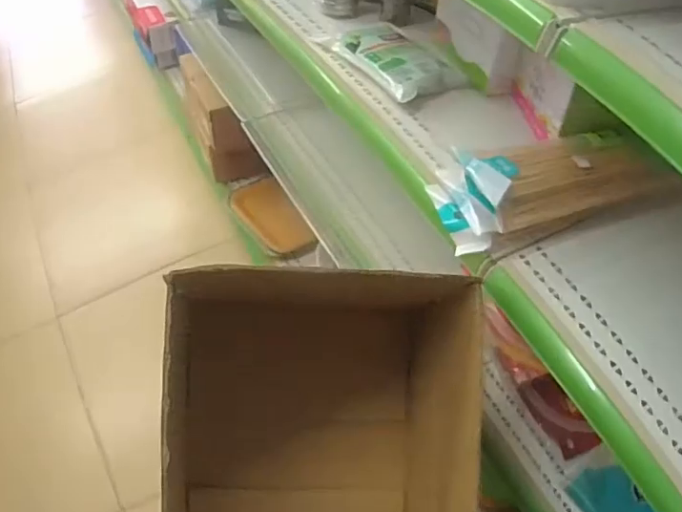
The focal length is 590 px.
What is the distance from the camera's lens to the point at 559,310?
21.57 inches

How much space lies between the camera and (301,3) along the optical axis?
94.9 centimetres

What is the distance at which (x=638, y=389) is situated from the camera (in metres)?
0.49

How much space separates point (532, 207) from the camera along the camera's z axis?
0.58 metres

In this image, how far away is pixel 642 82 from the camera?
33.3 cm

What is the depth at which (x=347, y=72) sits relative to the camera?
2.606 ft

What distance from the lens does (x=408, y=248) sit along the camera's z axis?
93.6 cm

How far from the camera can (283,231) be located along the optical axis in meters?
1.40

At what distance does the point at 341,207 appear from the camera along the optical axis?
1.01 meters
